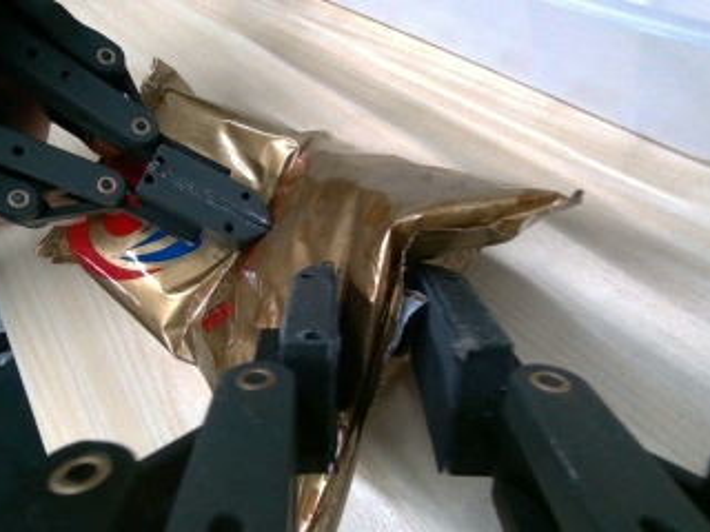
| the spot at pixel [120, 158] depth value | 14.6 centimetres |
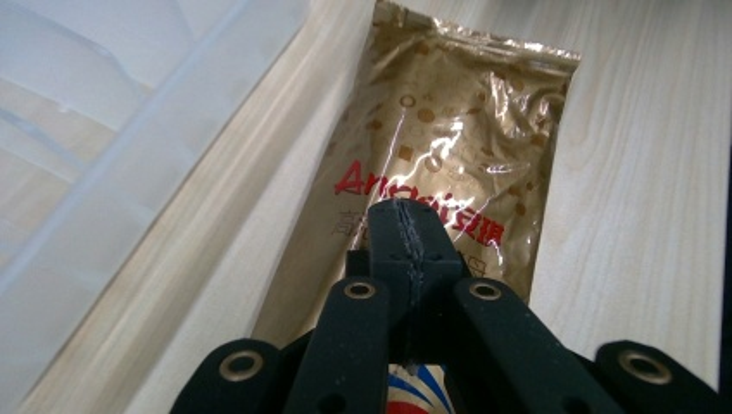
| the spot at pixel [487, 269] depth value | 13.8 centimetres |
